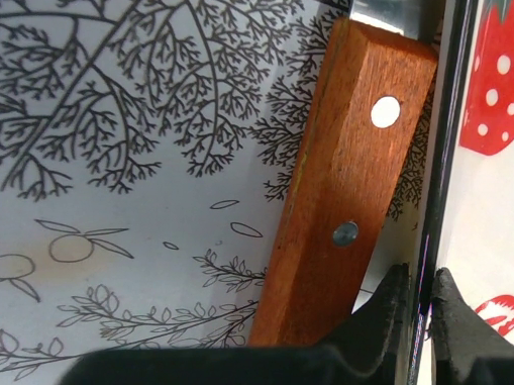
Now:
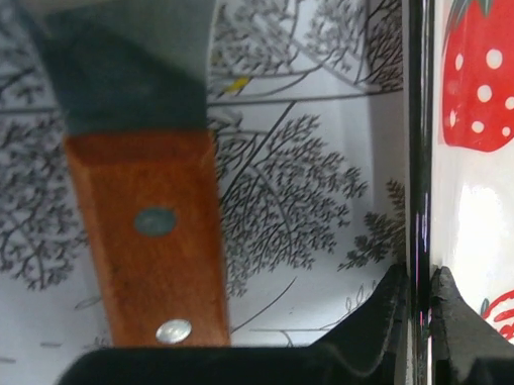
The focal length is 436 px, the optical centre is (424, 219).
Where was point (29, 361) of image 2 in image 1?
[144, 262]
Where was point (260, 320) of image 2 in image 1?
hidden
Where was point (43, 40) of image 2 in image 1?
out of view
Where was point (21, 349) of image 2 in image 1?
[145, 244]
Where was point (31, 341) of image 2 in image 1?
[158, 236]
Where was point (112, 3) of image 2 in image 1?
out of view
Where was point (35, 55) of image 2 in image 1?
out of view
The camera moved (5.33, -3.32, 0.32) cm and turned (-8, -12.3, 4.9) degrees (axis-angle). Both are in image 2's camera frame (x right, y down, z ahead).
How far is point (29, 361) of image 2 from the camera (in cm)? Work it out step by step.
In image 1: (144, 262)
Lens distortion: too large to triangulate
Depth ~ 10.0 cm
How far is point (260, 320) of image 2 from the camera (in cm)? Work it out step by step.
In image 1: hidden, so can't triangulate
Depth ~ 13.0 cm
